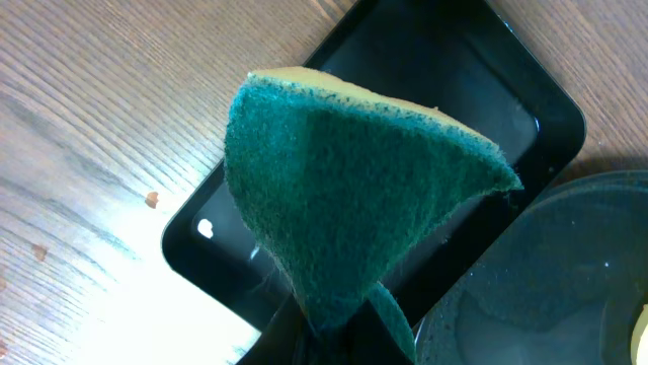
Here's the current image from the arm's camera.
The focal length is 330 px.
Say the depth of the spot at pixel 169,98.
238 mm

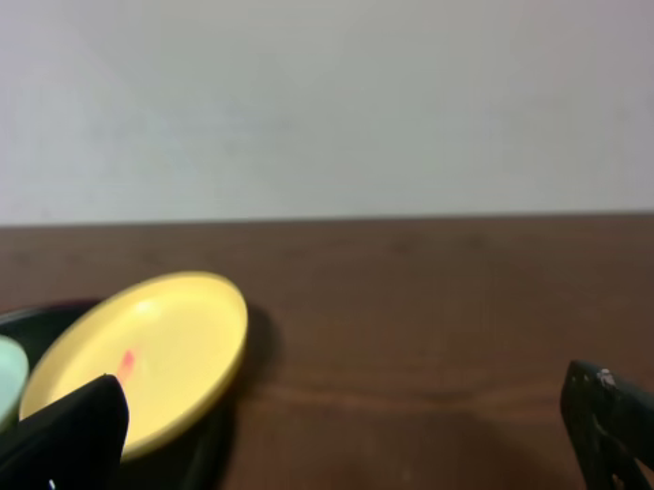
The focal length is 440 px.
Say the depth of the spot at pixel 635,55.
505 mm

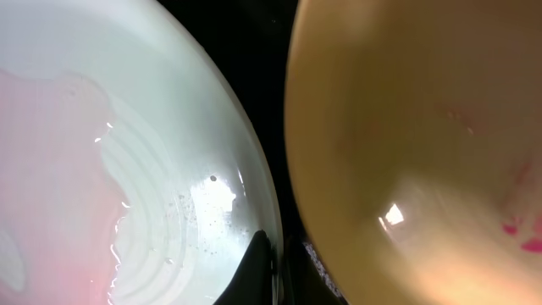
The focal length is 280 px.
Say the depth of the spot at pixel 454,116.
77 mm

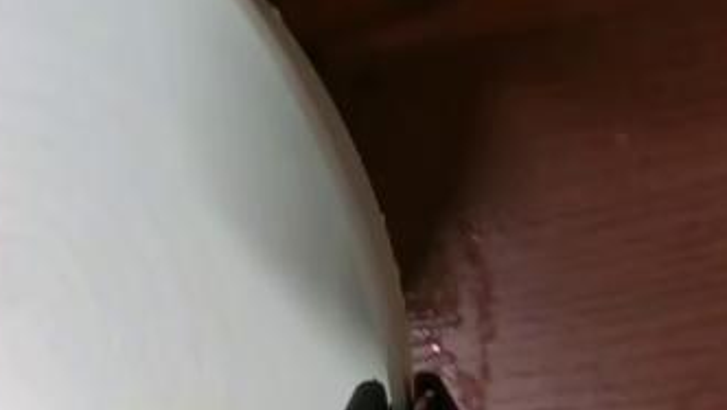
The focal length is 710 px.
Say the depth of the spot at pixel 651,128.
145 mm

